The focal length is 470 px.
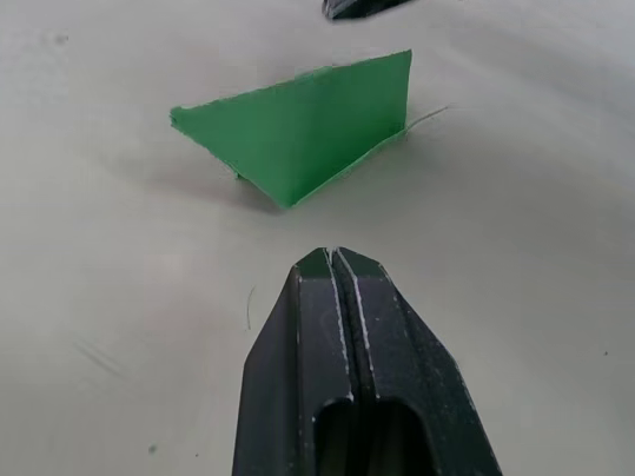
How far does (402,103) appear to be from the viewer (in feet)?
0.83

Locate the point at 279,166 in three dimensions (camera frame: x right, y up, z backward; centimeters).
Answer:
(-1.6, 3.0, -19.6)

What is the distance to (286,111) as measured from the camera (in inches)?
7.29

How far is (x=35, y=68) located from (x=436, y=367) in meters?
0.25

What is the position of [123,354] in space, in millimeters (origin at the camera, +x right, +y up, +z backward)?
(-65, -39, -153)

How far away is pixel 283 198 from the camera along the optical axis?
20.5 centimetres

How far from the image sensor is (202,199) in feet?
0.66

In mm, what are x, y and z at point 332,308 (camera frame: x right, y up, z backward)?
(2, -11, -70)

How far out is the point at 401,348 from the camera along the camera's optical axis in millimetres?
65

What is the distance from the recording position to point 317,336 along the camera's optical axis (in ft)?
0.21

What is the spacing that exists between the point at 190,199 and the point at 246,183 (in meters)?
0.03

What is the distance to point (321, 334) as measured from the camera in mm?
66

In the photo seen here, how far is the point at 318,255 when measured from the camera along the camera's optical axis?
87 millimetres

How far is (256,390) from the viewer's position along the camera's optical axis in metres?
0.06
